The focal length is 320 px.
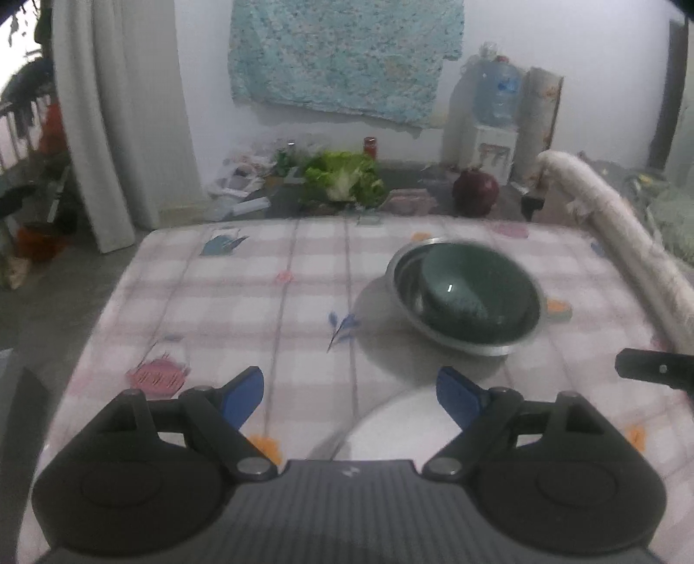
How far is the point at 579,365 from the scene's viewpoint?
28.2 cm

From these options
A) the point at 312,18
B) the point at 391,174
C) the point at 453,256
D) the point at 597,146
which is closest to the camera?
the point at 453,256

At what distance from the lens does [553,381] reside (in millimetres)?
272

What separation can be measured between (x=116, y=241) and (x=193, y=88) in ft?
2.77

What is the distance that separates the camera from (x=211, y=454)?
65mm

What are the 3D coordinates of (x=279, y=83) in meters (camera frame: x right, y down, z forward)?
(-0.425, -1.259, 1.589)

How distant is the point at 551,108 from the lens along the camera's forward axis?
142.9cm

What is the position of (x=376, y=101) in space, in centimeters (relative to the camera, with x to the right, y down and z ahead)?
(15.5, -116.1, 169.2)

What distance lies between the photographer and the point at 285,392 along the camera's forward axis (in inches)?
10.68

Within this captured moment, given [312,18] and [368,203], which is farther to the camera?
[312,18]

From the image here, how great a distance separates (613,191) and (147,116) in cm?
180.5

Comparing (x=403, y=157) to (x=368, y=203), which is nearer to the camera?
(x=368, y=203)

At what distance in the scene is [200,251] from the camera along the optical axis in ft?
1.39

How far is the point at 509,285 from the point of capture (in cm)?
29.8

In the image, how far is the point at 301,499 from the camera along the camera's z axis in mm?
50

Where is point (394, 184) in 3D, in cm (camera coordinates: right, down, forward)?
(10.0, -25.3, 70.8)

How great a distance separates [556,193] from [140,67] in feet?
5.71

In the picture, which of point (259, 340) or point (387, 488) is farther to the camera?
point (259, 340)

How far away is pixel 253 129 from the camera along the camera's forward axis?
1818mm

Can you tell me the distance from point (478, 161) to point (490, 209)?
1.36 m

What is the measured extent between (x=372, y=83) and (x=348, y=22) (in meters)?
0.42

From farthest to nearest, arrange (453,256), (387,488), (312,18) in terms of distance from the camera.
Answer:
(312,18) → (453,256) → (387,488)

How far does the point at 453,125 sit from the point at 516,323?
1.91 meters
